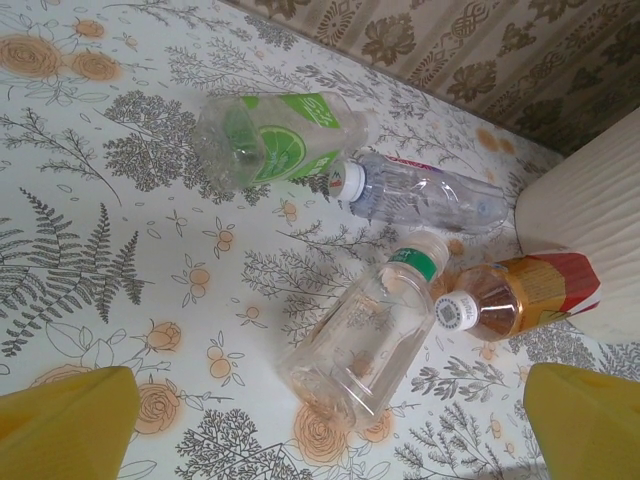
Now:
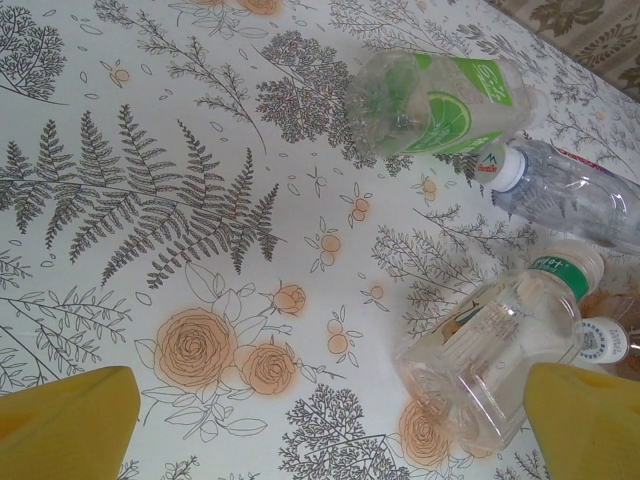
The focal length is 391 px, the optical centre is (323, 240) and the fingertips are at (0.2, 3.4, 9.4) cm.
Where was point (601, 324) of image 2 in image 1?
[454, 296]
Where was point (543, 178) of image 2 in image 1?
[382, 183]
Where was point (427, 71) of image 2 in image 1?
[256, 110]
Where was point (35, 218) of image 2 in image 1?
out of view
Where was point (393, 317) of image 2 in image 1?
[272, 332]
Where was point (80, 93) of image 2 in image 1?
out of view
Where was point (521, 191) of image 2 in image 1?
[373, 198]
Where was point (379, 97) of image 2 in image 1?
[221, 138]
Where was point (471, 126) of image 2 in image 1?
[307, 150]
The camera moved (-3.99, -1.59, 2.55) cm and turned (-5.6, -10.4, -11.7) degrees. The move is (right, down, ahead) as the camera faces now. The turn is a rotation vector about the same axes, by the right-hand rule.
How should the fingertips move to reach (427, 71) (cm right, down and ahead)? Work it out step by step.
In image 1: (256, 110)
Lens distortion: small
Corrected for the turn = (256, 110) rotated by (5.6, 10.4, 11.7) degrees = (358, 63)
Disparity in x = 358 - 427 = -69 px
Pixels from centre = 358 - 323 = 35 px
Depth = (focal length × move right - pixels from centre × move ahead) / disparity = (391 × (-3.99) - 35 × 2.55) / (-69) = (-1560.09 - 89.25) / (-69) = -1649.34 / (-69) = 23.9 cm
Right of the camera = (x - centre x) × depth / focal length = (427 - 323) × 23.9 / 391 = 6.4 cm
Down from the camera = (y - centre y) × depth / focal length = (71 - 240) × 23.9 / 391 = -10.3 cm
Offset = (right, down, depth) - fingertips = (6.4, -10.3, 23.9) - (0.2, 3.4, 9.4) = (6.2, -13.7, 14.5) cm
If I closed now, would that point be between the fingertips? no
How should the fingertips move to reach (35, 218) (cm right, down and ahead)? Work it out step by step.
In image 1: out of view, so can't triangulate
Depth by eye ≈ 18.8 cm
Right of the camera ≈ -14.0 cm
Down from the camera ≈ -1.1 cm
Offset = (right, down, depth) - fingertips = (-14.0, -1.1, 18.8) - (0.2, 3.4, 9.4) = (-14.2, -4.5, 9.4) cm
If I closed now, would that point be between the fingertips? no
